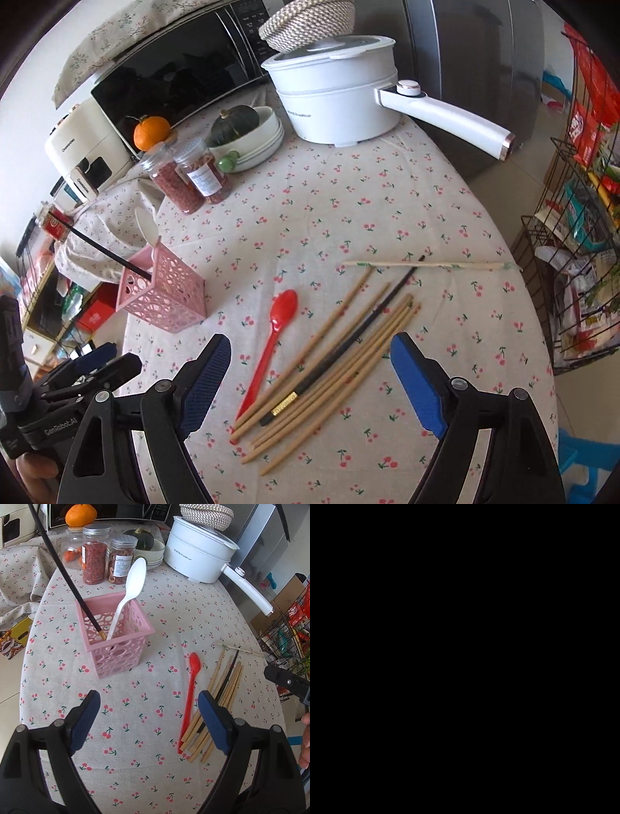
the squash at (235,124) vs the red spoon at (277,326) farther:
The squash
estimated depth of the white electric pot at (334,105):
30.0 cm
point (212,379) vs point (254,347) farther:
Point (254,347)
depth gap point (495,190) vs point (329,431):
40.6 cm
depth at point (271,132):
37.6 cm
